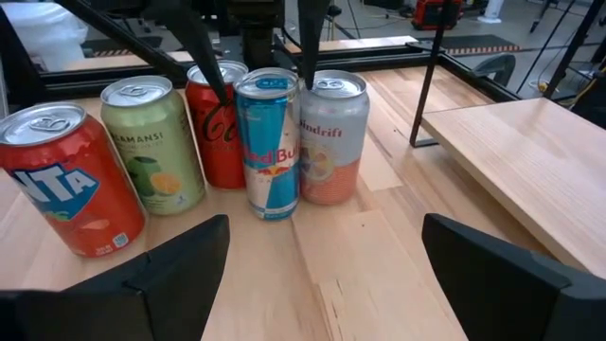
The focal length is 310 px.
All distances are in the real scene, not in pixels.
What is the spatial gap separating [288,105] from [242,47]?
0.330 metres

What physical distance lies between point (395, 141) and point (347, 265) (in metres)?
0.211

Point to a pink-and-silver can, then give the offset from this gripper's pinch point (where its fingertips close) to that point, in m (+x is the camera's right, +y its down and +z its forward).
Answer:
(330, 137), offset (0.015, -0.049, 0.156)

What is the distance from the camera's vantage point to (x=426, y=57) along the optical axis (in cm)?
61.9

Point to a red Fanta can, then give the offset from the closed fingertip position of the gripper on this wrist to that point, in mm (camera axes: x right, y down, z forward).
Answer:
(57, 180), offset (-176, -14, 98)

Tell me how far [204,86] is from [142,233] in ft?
0.496

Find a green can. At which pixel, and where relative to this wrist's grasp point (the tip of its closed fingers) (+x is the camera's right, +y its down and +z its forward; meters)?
[155,142], offset (-0.129, -0.043, 0.140)

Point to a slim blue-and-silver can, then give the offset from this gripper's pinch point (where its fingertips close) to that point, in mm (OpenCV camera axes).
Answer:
(268, 142), offset (-36, -43, 137)

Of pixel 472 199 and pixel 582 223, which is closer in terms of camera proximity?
pixel 582 223

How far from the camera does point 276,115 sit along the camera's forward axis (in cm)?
23.3

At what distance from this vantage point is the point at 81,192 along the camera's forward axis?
0.222 metres

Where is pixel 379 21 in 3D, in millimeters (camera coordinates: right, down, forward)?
(932, -1801, 3622)

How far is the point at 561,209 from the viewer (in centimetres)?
26.3

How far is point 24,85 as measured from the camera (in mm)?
471

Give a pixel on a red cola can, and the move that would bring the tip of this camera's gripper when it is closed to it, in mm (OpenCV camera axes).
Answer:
[213, 128], offset (-90, -59, 170)

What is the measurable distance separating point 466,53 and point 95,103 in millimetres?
3292

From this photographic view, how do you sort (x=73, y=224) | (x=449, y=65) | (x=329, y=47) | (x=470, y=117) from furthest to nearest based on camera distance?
(x=329, y=47)
(x=449, y=65)
(x=470, y=117)
(x=73, y=224)

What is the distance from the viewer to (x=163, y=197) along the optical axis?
11.31 inches

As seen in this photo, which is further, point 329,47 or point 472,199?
point 329,47

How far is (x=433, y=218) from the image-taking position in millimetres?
101

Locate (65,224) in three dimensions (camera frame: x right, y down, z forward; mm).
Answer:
(-180, 40, 233)

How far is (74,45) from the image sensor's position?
2554 millimetres
